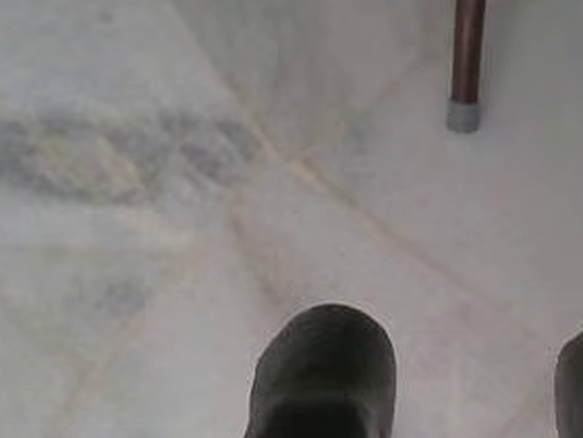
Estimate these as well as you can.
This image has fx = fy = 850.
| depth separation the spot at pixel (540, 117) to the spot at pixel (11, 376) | 99 millimetres |
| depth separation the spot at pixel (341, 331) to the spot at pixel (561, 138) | 494 millimetres |
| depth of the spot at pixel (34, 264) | 698 millimetres |
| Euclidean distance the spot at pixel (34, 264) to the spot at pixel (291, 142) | 226 millimetres |
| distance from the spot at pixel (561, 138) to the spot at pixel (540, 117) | 21 millimetres |
